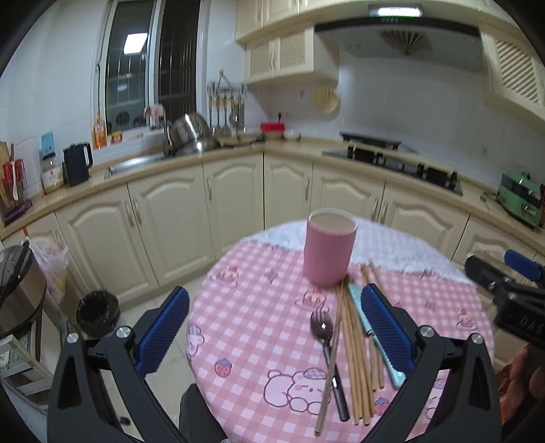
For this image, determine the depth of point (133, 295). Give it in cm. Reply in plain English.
The distance between the camera and point (133, 295) comes out to 100.9 centimetres.
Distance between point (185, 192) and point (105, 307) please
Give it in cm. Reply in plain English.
Between point (185, 192) and point (105, 307), the distance is 78.0 centimetres.
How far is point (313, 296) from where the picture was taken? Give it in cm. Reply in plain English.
The camera is separated from point (313, 296) by 32.8 centimetres.
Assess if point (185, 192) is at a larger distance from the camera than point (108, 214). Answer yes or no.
Yes
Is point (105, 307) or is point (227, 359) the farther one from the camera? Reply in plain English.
Seen from the camera, of point (105, 307) and point (227, 359) the further one is point (105, 307).
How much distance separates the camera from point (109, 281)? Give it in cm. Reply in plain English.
The scene depth at point (109, 281) is 87.9 centimetres.
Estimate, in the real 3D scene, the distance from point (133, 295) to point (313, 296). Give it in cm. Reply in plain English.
Going straight from point (133, 295) to point (313, 296) covers 118.0 centimetres.
